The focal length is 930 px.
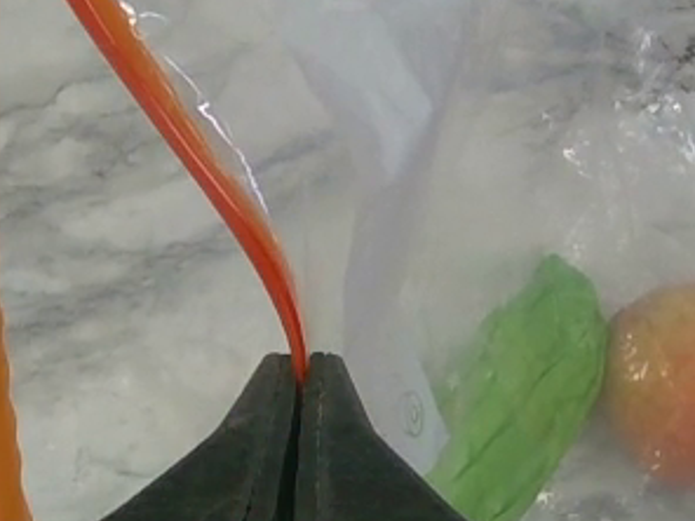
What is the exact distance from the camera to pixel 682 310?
327mm

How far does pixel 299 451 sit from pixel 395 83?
27.6 cm

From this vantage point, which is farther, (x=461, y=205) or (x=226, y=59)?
(x=226, y=59)

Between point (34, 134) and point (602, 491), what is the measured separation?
26.6 cm

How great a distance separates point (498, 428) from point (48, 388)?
0.594 feet

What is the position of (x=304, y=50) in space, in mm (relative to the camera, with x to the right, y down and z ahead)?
(-18, -85, 372)

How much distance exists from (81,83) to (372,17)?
0.125m

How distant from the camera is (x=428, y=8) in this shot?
0.369 m

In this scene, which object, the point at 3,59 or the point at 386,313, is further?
the point at 3,59

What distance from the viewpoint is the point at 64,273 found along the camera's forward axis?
372mm

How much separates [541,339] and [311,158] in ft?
0.381

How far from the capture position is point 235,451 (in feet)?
0.335

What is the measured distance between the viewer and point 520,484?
291mm

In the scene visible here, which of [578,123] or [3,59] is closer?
[578,123]

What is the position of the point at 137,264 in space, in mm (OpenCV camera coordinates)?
(-84, 1, 369)

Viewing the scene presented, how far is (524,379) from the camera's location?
0.994ft

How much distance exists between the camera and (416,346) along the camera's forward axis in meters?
0.332

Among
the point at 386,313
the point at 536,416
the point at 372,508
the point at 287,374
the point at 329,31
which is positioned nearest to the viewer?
the point at 372,508

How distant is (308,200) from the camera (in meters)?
0.360

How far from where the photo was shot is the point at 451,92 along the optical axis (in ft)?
1.184

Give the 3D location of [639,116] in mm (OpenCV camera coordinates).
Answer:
(111, -55, 351)

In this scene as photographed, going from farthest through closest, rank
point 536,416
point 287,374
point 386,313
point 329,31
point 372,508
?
point 329,31 → point 386,313 → point 536,416 → point 287,374 → point 372,508
